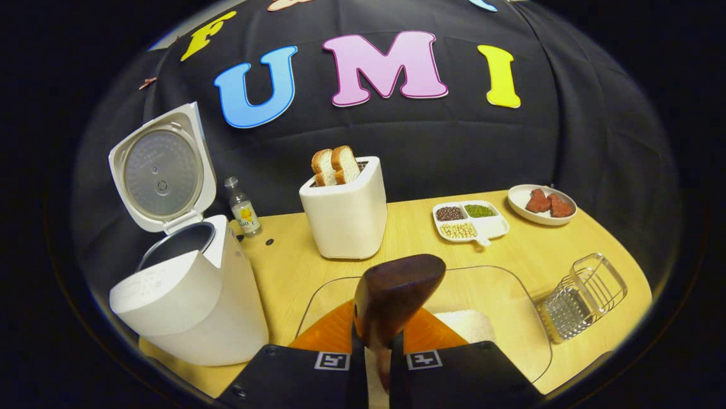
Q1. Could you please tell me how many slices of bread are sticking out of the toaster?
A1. There are two slices of bread.

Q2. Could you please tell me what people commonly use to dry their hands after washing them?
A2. A towel.

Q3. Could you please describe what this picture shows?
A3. A wide-angle view of a light wooden table with an open white rice cooker, a toaster, a bottle, plates of food and a metal wire basket, in front of a black cloth decorated with colorful letters.

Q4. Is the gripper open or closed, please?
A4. Closed around a dark brown object.

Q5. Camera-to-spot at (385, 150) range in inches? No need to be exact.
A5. 23 inches

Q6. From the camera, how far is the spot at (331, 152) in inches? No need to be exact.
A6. 14 inches

